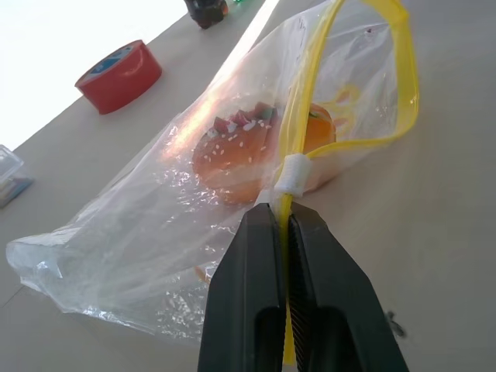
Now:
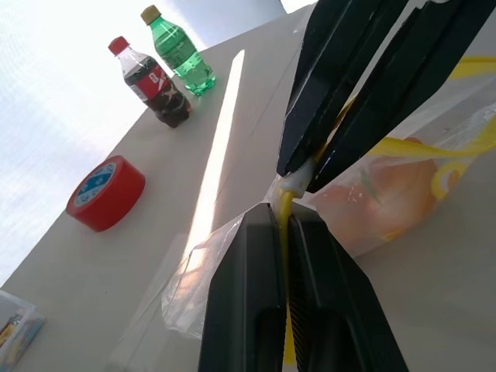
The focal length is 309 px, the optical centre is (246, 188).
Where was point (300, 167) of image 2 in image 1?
moved
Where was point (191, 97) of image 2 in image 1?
[231, 3]
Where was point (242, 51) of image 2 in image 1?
out of view
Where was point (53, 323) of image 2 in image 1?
[39, 185]
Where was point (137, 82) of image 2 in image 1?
out of view
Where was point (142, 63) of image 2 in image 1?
out of view
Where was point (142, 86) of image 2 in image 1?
out of view
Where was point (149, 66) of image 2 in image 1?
out of view
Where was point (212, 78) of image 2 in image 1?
out of view
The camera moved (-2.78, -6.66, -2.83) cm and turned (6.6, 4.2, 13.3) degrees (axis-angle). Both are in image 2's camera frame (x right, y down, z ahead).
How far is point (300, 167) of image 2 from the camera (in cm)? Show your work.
Same point in image 1: it moved, so can't triangulate
Depth ≈ 8.1 cm
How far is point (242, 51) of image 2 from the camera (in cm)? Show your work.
Same point in image 1: out of view, so can't triangulate
Depth ≈ 59.2 cm
